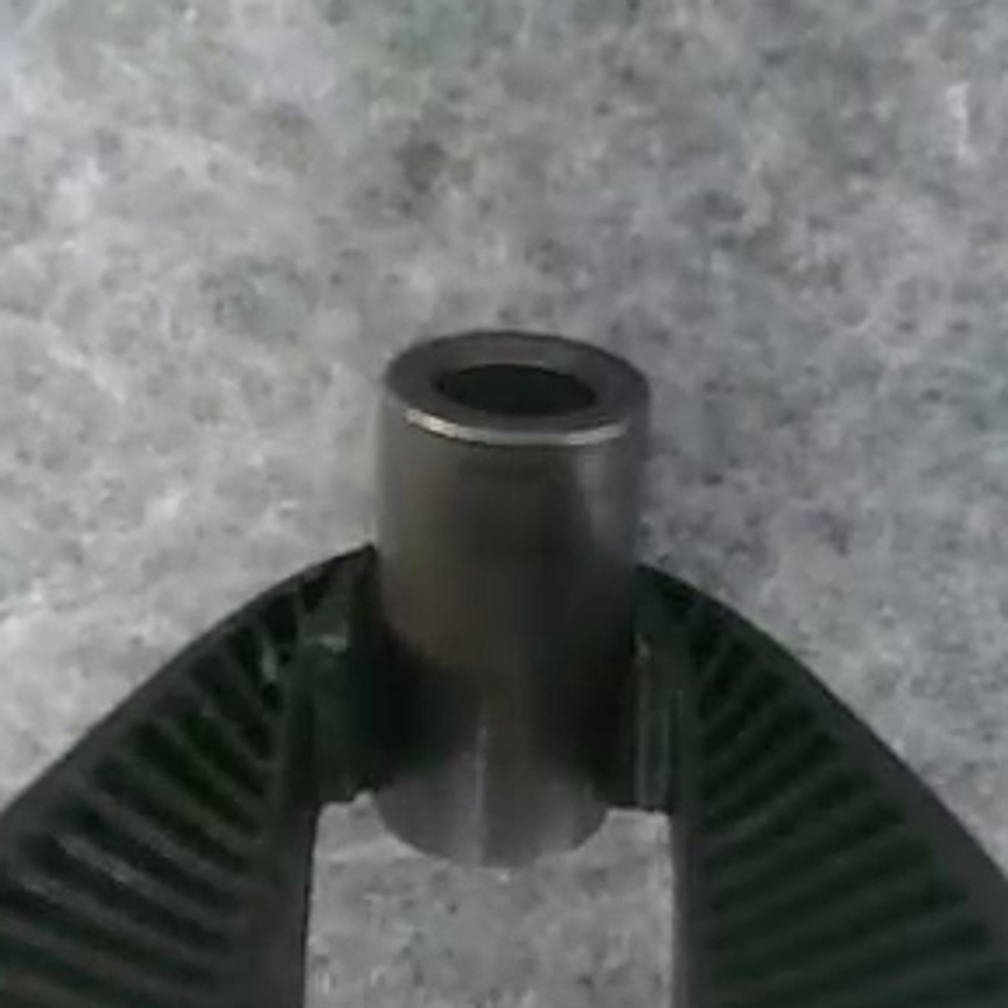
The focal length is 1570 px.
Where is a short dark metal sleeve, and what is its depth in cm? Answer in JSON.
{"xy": [512, 439], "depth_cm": 10.3}
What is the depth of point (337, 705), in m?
0.109
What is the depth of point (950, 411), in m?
0.124
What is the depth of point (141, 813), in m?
0.096
